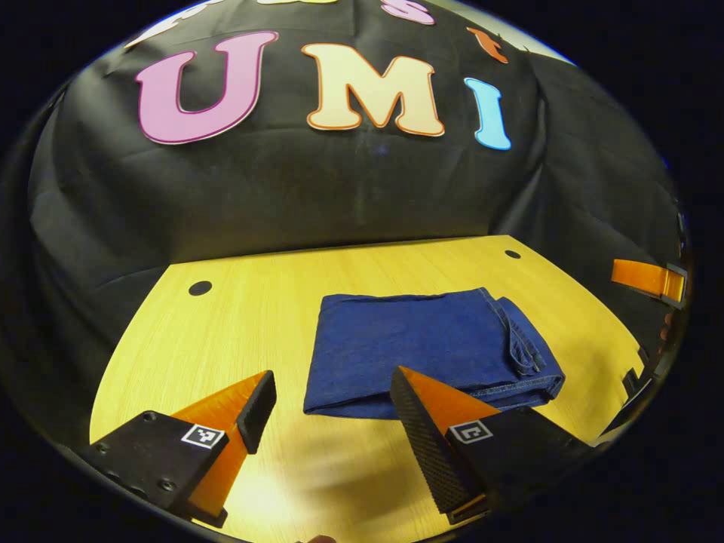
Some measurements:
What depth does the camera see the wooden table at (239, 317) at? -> Around 36.7 centimetres.
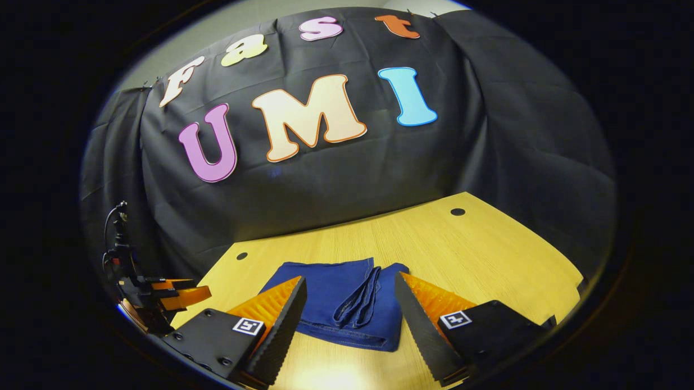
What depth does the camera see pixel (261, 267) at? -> Around 50.0 centimetres.
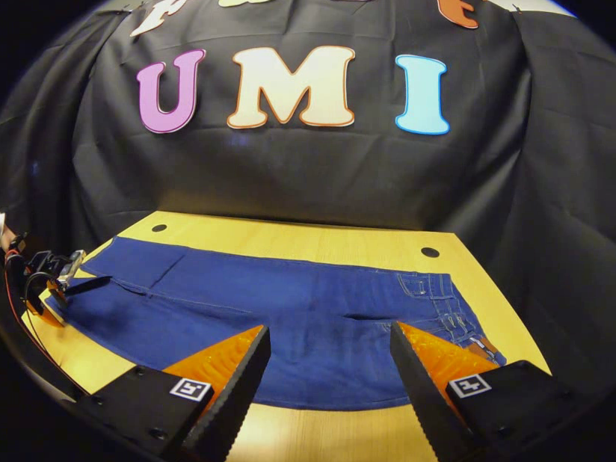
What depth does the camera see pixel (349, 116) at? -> Around 62.0 centimetres.
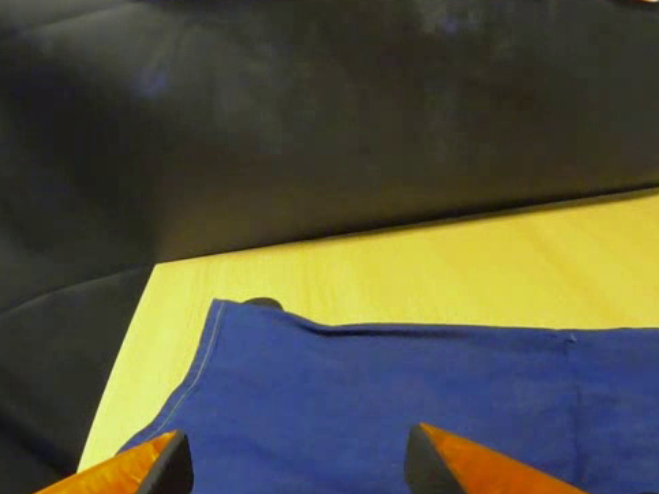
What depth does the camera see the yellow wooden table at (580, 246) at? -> Around 44.6 centimetres.
